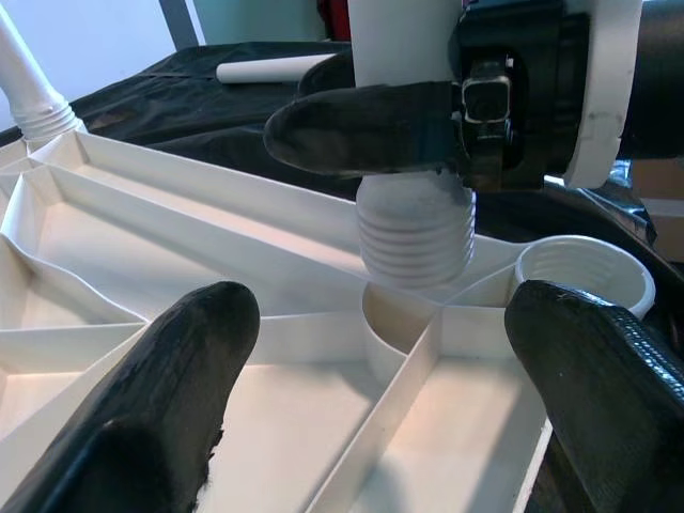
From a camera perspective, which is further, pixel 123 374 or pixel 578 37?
pixel 578 37

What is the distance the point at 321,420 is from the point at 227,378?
104mm

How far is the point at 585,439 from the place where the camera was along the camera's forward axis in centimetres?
7.3

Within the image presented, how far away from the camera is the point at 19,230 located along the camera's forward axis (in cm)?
31.5

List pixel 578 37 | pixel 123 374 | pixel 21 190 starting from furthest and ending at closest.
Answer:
pixel 21 190
pixel 578 37
pixel 123 374

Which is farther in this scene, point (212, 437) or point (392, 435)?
point (392, 435)

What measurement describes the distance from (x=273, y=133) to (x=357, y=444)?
110 millimetres

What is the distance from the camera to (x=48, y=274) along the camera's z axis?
0.28 m

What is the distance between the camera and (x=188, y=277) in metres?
0.27

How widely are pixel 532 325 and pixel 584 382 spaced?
19mm

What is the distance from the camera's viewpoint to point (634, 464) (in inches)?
2.43

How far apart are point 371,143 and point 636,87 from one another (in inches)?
2.51

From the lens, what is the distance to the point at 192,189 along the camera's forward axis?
13.38 inches

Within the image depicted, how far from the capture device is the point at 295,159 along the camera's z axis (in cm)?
13.0

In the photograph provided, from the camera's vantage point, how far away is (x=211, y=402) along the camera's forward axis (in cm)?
7.6

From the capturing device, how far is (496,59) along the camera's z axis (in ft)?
0.35

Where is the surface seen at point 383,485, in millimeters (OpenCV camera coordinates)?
(14, 86, 161)

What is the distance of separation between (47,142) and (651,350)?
44.3 cm

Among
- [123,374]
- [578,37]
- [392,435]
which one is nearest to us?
[123,374]

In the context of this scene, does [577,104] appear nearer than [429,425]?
Yes

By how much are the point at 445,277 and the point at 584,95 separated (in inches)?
3.49

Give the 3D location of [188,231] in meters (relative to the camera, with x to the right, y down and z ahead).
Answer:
(-0.102, -0.015, 0.280)

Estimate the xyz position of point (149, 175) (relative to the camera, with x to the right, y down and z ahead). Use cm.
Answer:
(-16.7, -6.7, 36.5)
